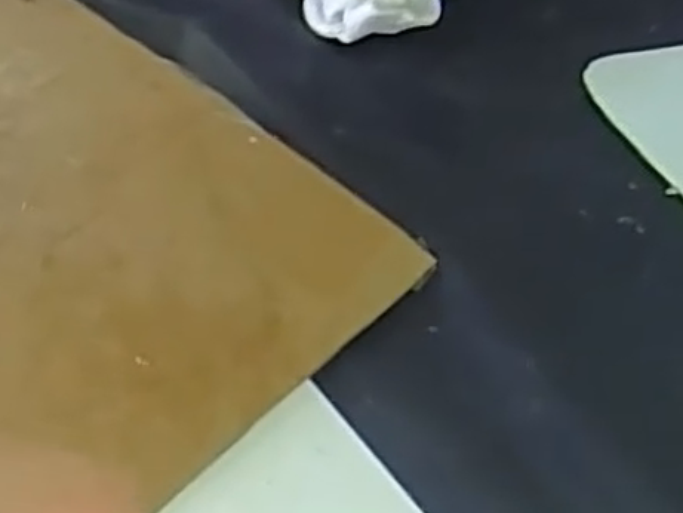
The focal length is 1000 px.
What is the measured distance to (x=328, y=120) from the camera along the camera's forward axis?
2.153ft

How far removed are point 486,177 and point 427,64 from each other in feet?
0.374

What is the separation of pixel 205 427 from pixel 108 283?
102 mm

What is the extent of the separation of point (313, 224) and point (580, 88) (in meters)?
0.225

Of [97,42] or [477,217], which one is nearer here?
[477,217]

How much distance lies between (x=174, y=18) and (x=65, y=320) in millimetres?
274

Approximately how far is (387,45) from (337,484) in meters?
0.327

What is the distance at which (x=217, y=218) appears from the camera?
574mm

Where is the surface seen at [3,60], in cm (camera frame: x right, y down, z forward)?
(-23.3, -13.6, 66.3)

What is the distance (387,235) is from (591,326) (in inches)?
4.67

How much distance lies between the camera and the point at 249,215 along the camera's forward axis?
574 millimetres

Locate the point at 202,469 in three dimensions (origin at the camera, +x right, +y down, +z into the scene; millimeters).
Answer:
(-71, 107, 497)

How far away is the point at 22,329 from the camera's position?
0.528 m

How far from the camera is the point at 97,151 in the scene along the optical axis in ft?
1.975

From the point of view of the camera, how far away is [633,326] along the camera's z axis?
0.572m

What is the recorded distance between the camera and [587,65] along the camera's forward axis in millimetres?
694

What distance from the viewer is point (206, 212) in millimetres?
577

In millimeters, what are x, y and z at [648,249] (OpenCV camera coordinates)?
(171, -4, 610)

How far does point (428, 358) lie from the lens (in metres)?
0.548
